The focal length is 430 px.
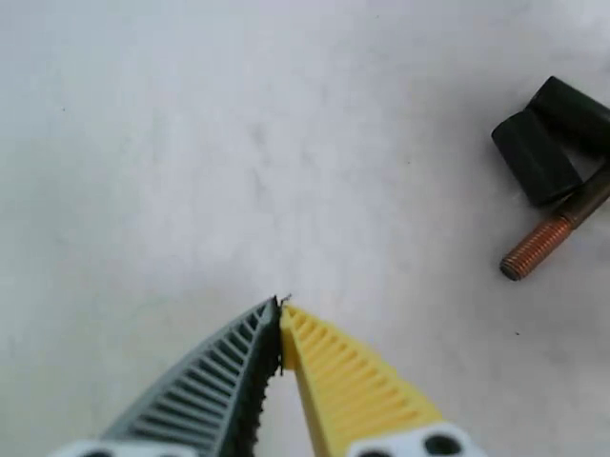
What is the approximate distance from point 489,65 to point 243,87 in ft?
0.37

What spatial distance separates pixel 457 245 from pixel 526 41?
0.10m

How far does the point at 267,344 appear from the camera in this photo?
0.383 ft

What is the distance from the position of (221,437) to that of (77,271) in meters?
0.14

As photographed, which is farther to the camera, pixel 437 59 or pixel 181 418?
pixel 437 59

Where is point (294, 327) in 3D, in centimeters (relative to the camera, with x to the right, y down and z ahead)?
(-0.3, 2.7, 12.1)

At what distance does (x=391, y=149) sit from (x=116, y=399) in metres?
0.15

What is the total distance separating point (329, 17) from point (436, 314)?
0.15 metres

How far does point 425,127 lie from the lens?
0.606ft

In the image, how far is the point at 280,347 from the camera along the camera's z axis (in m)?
0.12

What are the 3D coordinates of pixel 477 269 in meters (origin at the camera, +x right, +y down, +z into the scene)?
(0.065, 0.015, 0.164)

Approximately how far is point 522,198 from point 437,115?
49 millimetres

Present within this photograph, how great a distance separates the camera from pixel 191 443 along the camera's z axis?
8.2 cm

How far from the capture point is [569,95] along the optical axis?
17.2cm

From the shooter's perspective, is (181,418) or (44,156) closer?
(181,418)

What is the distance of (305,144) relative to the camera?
0.635 feet

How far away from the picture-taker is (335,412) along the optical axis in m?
0.09

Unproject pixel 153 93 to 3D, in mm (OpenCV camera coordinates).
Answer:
(-75, -67, 212)

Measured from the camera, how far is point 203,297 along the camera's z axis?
0.18 m

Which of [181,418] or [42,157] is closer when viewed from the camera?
[181,418]

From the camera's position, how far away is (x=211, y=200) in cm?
19.4
